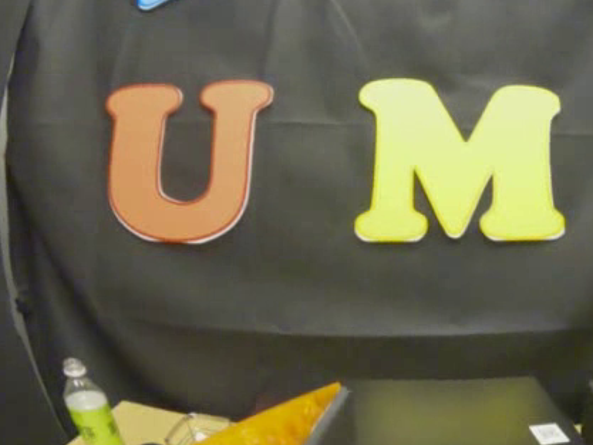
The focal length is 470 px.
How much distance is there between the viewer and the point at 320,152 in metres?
0.763

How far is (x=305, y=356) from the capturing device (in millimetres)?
732

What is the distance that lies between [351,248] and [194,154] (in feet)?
1.072

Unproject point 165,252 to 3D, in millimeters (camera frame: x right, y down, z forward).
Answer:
(-229, 56, 780)

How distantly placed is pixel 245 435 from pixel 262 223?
2.131 ft

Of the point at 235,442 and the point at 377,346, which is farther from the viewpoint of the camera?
the point at 377,346

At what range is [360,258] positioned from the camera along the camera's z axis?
735 mm

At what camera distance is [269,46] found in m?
0.794

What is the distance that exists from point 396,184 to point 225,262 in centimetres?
31.6

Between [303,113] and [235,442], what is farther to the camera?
[303,113]

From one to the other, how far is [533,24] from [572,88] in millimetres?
167

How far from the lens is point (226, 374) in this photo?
755 millimetres

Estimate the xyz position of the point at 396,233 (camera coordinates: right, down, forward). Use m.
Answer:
(0.157, 0.021, 0.728)

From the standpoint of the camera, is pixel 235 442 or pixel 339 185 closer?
pixel 235 442

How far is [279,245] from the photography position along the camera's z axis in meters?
0.755

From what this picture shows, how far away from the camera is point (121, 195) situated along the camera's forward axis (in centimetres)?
79.8

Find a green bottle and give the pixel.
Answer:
(90, 410)

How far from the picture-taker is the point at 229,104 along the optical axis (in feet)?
2.595
